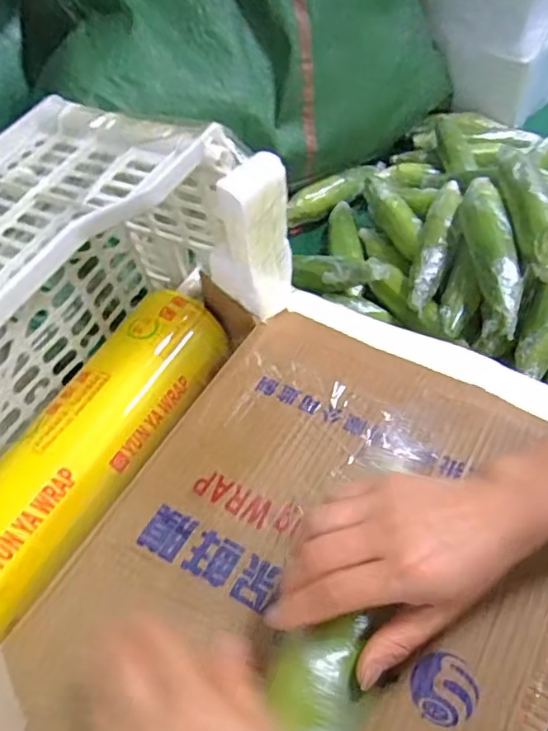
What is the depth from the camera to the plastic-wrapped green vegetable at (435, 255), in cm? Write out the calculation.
Edges: (453, 180), (417, 313)
Physical span across the view ≈ 20.1 cm
Apparent span = √((453 − 417)² + (313 − 180)²) = 138 px
Focal length ≈ 550 px
Distance from the camera = focal length × physical span ÷ apparent span = 550 × 20.1 ÷ 138 = 80.1 cm
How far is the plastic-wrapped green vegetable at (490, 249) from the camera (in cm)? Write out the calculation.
Edges: (472, 179), (513, 338)
Physical span across the view ≈ 20.9 cm
Apparent span = √((513 − 472)² + (338 − 179)²) = 164 px
Distance from the camera = focal length × physical span ÷ apparent span = 550 × 20.9 ÷ 164 = 70.1 cm
